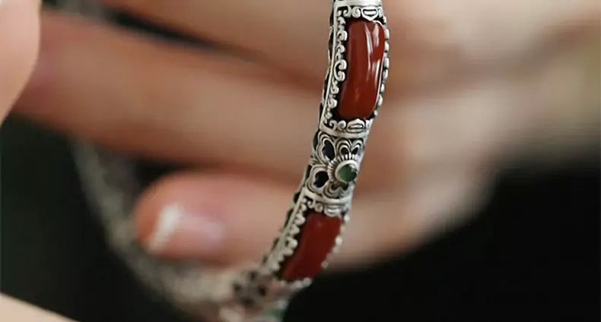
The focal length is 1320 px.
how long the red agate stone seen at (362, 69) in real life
1.3 cm

